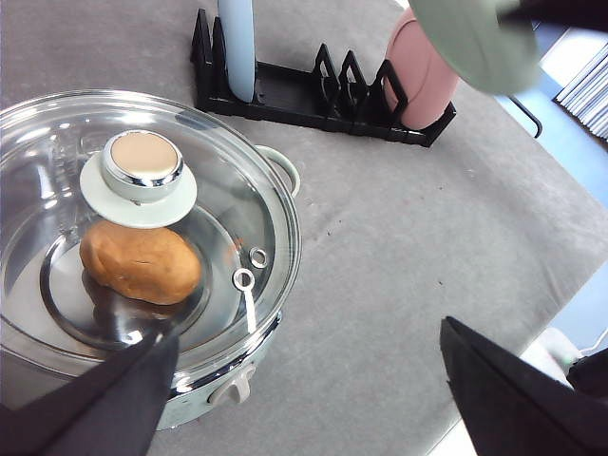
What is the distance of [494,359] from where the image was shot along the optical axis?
99 mm

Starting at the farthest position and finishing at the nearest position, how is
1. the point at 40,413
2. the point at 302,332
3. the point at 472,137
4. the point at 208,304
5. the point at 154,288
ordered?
the point at 472,137 → the point at 302,332 → the point at 208,304 → the point at 154,288 → the point at 40,413

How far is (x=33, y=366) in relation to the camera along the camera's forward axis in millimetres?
232

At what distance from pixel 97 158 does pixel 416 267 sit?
42.1 cm

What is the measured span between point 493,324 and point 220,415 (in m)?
0.374

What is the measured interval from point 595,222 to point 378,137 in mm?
466

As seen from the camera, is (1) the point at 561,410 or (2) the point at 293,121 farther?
(2) the point at 293,121

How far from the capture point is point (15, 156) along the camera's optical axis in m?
0.318

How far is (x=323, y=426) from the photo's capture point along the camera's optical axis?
16.23 inches

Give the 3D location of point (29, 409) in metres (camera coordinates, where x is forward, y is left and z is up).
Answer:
(0.079, 0.053, -0.034)

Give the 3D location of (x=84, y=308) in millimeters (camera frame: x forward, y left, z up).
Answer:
(354, 189, -66)

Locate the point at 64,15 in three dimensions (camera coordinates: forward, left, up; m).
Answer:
(0.612, 0.357, 0.300)

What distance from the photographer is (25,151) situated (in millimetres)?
325

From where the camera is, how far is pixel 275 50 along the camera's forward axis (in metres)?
0.765

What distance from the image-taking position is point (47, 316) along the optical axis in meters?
0.336

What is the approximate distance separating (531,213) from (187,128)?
2.060ft

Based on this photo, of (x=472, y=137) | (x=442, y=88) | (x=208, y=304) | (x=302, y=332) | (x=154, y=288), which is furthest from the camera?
(x=472, y=137)

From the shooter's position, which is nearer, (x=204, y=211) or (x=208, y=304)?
(x=208, y=304)

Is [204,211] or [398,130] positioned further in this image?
[398,130]

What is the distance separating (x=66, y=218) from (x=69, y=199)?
1.7 centimetres

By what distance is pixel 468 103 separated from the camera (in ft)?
3.053

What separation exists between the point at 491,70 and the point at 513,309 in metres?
0.379

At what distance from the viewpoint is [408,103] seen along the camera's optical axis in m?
0.677
